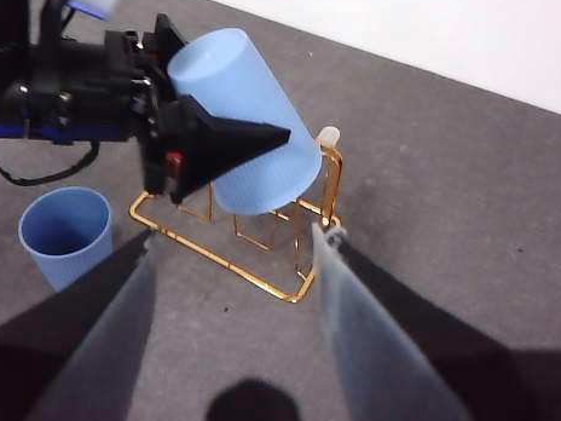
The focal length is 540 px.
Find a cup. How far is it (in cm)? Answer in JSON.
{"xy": [220, 68], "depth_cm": 32.7}
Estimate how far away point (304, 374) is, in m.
0.523
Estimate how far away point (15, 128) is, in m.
0.320
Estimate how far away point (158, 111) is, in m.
0.323
